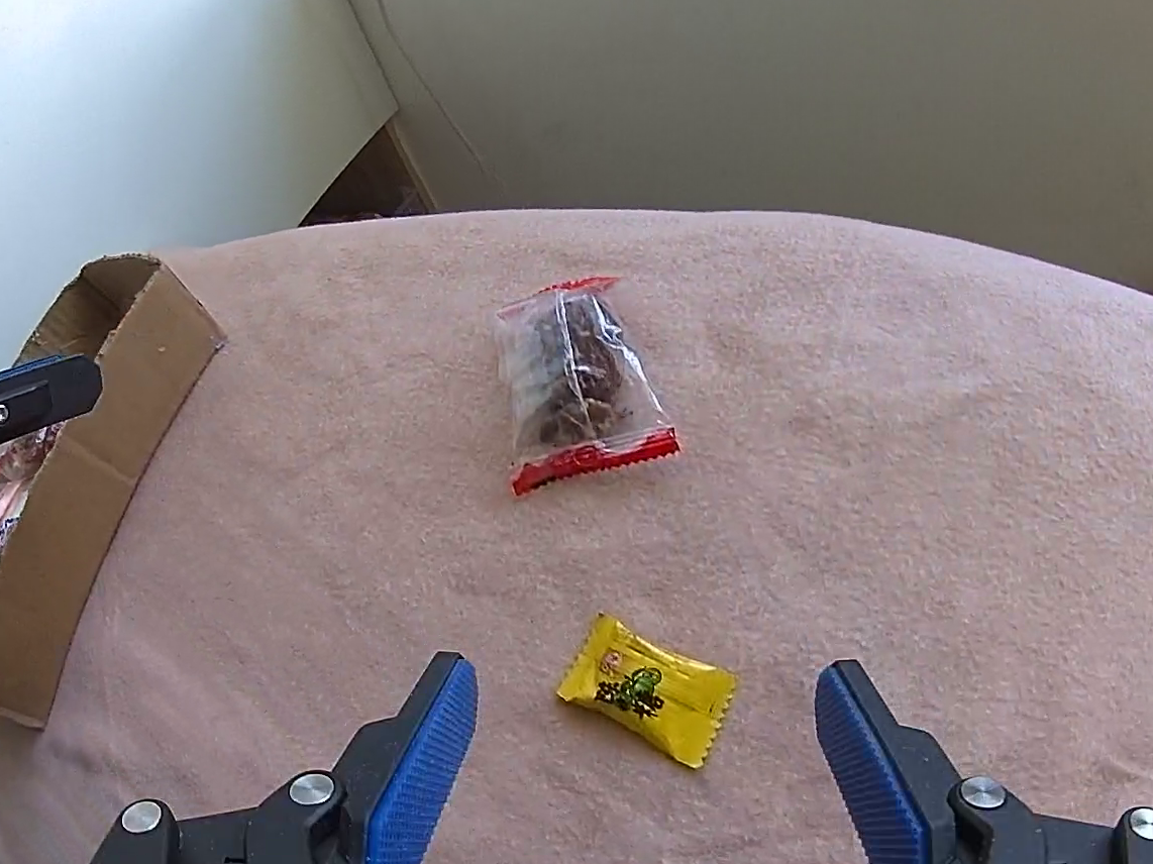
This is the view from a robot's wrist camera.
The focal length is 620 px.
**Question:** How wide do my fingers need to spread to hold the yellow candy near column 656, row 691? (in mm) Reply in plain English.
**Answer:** The width of the yellow candy near column 656, row 691 is 24 mm.

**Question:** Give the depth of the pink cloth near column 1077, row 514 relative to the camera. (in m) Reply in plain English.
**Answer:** The pink cloth near column 1077, row 514 is at a depth of 0.165 m.

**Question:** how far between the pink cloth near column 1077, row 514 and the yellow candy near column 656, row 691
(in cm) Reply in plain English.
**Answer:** Measured in 3D, the distance from the pink cloth near column 1077, row 514 to the yellow candy near column 656, row 691 is 14.5 cm.

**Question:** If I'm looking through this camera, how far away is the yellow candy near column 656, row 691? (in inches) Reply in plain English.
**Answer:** The yellow candy near column 656, row 691 sits 6.4 in from the camera.

